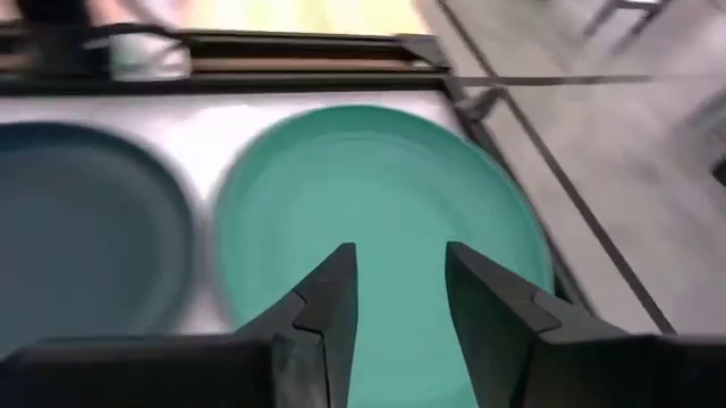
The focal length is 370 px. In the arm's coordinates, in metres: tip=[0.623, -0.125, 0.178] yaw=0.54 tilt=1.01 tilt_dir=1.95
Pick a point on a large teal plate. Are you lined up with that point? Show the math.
Large teal plate: at (386, 193)
Going straight down, the gripper lands at: (316, 373)
Error right in the image ≈ 0.047 m
Error up in the image ≈ 0.143 m
Image right, in the arm's axes = (cos(yaw), sin(yaw)) = (cos(0.54), sin(0.54)) = (0.858, 0.514)
Image up, in the arm's axes = (-sin(yaw), cos(yaw)) = (-0.514, 0.858)
Move = error right * image right + error up * image up = 0.047 * (0.858, 0.514) + 0.143 * (-0.514, 0.858) = (-0.033, 0.147) m
New position = tip + move = (0.623, -0.125) + (-0.033, 0.147) = (0.590, 0.022) m
Distance to move = sqrt((-0.033)^2 + 0.147^2) = 0.151 m
Lined up (within 0.02 m)? 0.151 >= 0.02, so no
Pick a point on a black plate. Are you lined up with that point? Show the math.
Black plate: at (79, 238)
Going straight down, the gripper lands at: (316, 373)
Error right in the image ≈ -0.160 m
Error up in the image ≈ 0.071 m
Image right, in the arm's axes = (cos(yaw), sin(yaw)) = (cos(0.54), sin(0.54)) = (0.858, 0.514)
Image up, in the arm's axes = (-sin(yaw), cos(yaw)) = (-0.514, 0.858)
Move = error right * image right + error up * image up = -0.160 * (0.858, 0.514) + 0.071 * (-0.514, 0.858) = (-0.174, -0.021) m
New position = tip + move = (0.623, -0.125) + (-0.174, -0.021) = (0.449, -0.146) m
Distance to move = sqrt((-0.174)^2 + (-0.021)^2) = 0.175 m
Lined up (within 0.02 m)? 0.175 >= 0.02, so no
